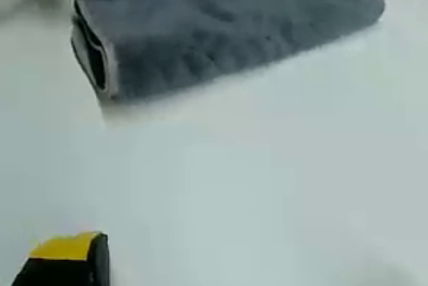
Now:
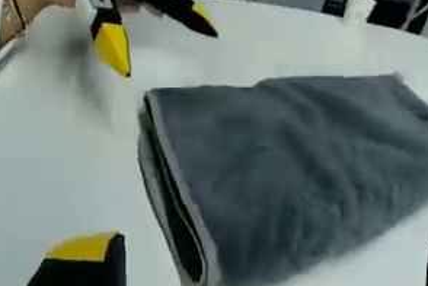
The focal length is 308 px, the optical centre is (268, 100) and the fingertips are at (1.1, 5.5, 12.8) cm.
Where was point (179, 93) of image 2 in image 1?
out of view
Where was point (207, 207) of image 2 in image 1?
[119, 43]
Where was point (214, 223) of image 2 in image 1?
[125, 52]
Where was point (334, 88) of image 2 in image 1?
out of view
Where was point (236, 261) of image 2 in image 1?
[147, 76]
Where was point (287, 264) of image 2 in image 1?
[194, 75]
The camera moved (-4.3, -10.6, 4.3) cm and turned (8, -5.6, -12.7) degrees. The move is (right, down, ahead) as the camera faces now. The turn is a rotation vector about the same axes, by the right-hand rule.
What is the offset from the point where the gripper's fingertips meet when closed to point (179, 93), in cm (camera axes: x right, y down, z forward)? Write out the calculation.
Same point in image 1: out of view, so can't triangulate
Estimated depth: about 28.5 cm
Right of the camera: about -8.4 cm
Down from the camera: about -0.7 cm
Offset = (right, down, depth) - fingertips = (-8.4, -0.7, 28.5) - (1.1, 5.5, 12.8) = (-9.5, -6.2, 15.7) cm
Is that point where the fingertips would close? no
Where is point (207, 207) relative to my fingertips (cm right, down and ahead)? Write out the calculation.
Same point in image 1: (119, 43)
Lens distortion: too large to triangulate
Estimated depth: about 19.3 cm
Right of the camera: about -4.0 cm
Down from the camera: about 7.1 cm
Offset = (right, down, depth) - fingertips = (-4.0, 7.1, 19.3) - (1.1, 5.5, 12.8) = (-5.1, 1.6, 6.5) cm
Is that point where the fingertips would close? no
